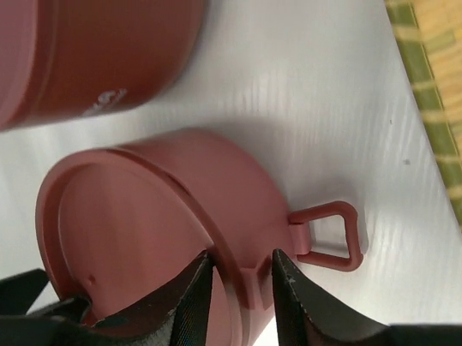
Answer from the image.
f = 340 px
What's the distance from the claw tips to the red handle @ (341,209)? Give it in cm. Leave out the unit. 5.9
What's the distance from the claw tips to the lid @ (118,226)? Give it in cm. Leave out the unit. 7.9
